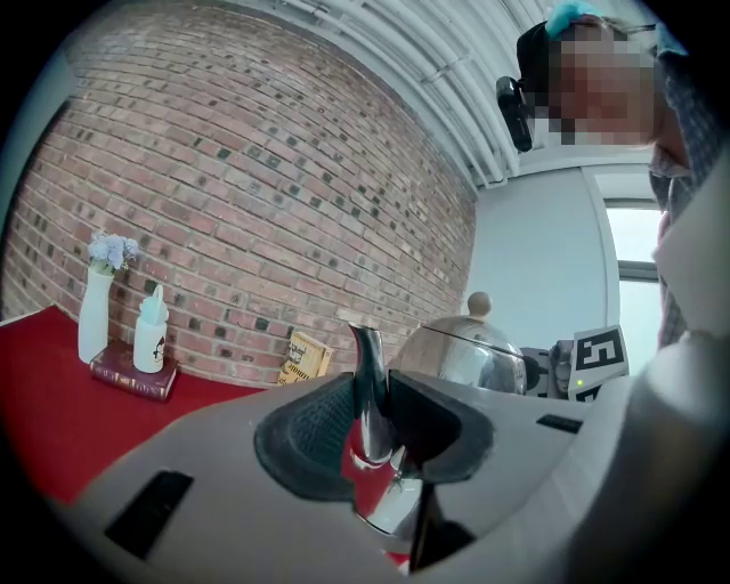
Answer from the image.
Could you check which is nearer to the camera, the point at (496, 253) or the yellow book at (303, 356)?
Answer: yellow book at (303, 356)
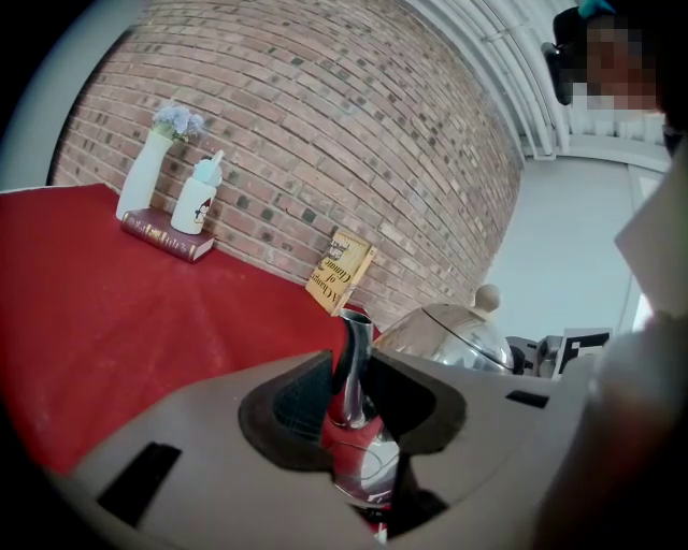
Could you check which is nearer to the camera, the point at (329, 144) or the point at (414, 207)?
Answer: point at (329, 144)
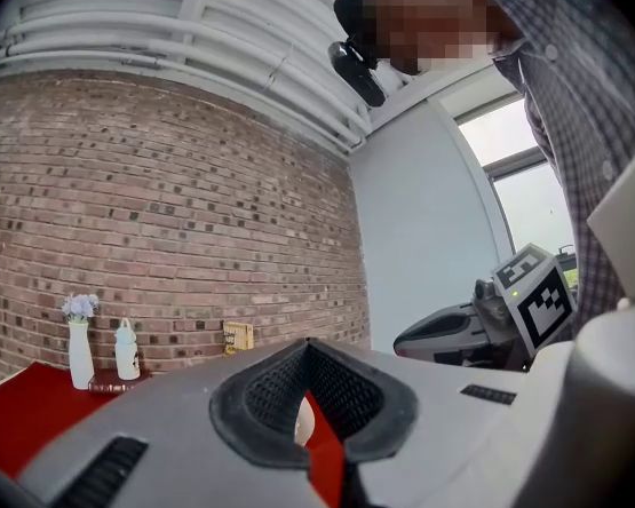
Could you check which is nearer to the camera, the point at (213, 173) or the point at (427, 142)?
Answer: point at (213, 173)
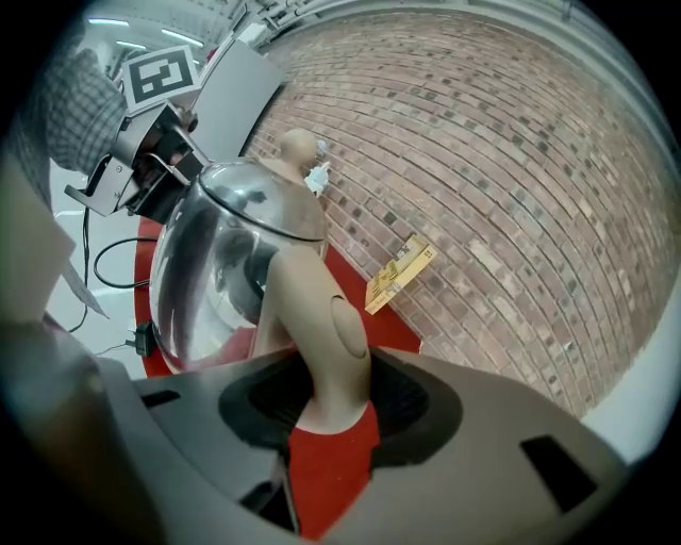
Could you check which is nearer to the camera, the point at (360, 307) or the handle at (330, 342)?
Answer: handle at (330, 342)
